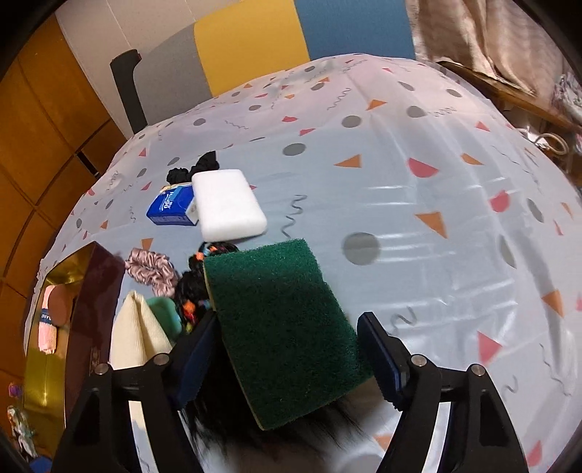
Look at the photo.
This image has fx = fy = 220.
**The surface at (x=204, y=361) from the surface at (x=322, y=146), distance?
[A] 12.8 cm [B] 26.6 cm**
[B] 26.6 cm

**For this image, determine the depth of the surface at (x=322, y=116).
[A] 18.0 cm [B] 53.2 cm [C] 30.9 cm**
[C] 30.9 cm

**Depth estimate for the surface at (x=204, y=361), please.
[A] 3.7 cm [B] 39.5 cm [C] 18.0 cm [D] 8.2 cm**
[D] 8.2 cm

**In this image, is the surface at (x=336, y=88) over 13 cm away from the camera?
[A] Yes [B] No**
[A] Yes

